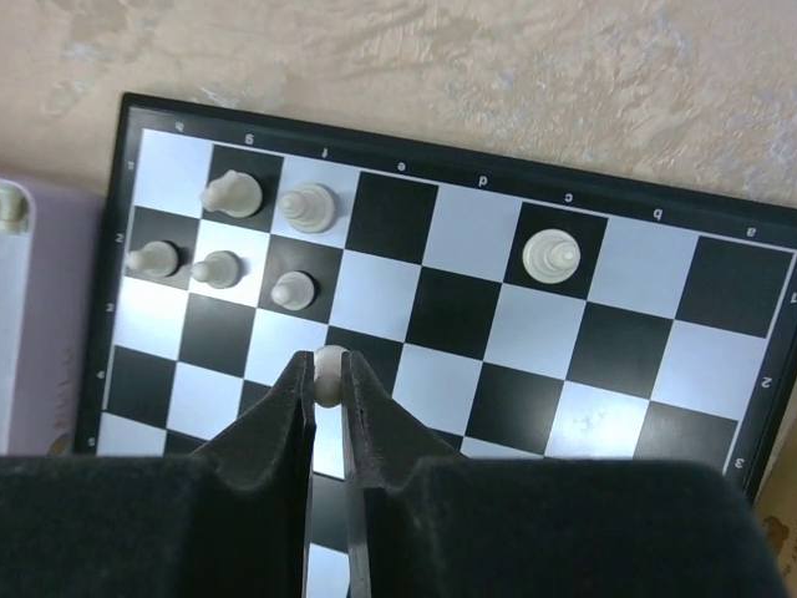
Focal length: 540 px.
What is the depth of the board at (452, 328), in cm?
21.4
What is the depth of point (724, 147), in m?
0.20
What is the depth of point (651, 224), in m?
0.20
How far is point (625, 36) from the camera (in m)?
0.21
